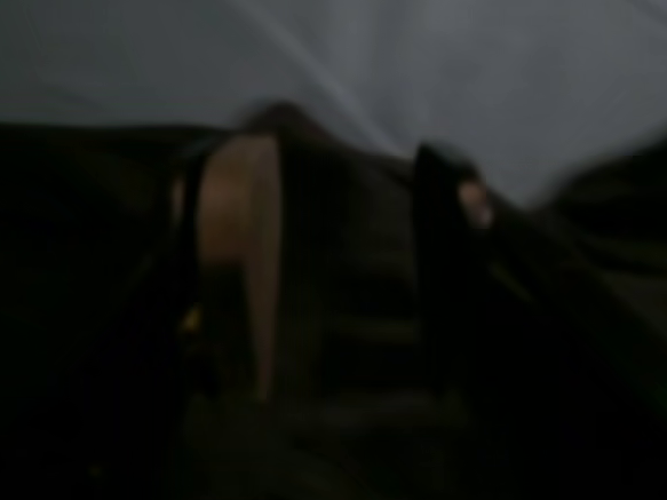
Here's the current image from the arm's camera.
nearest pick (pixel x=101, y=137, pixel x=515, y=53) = pixel x=515, y=53
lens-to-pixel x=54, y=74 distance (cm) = 37.6
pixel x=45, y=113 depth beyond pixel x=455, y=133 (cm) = 10.5
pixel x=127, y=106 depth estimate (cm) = 34.7
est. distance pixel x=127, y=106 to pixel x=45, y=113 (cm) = 6.0
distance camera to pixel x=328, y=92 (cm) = 29.7
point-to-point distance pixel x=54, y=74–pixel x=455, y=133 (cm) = 25.5
